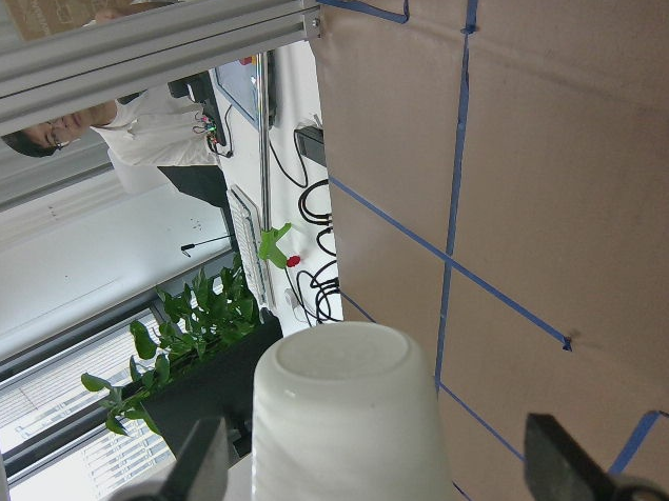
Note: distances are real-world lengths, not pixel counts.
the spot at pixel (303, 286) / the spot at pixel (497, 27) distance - 93.9 cm.
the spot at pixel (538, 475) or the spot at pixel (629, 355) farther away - The spot at pixel (629, 355).
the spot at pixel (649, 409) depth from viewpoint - 42.1 cm.
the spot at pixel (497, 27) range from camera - 37.5 cm.
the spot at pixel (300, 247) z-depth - 115.5 cm.
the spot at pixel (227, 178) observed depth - 138.6 cm.
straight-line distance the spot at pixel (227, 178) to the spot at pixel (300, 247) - 37.7 cm.
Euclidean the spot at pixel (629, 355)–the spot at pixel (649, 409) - 5.5 cm.
